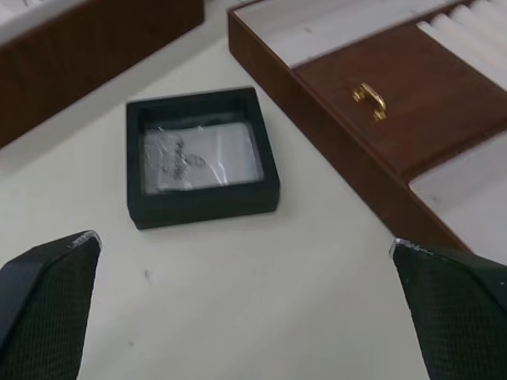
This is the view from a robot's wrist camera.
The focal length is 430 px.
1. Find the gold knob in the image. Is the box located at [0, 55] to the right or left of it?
left
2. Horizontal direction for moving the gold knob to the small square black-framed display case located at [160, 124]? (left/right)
left
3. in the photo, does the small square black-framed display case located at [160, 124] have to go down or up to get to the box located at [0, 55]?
up
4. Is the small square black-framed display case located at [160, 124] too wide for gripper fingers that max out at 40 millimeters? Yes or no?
yes
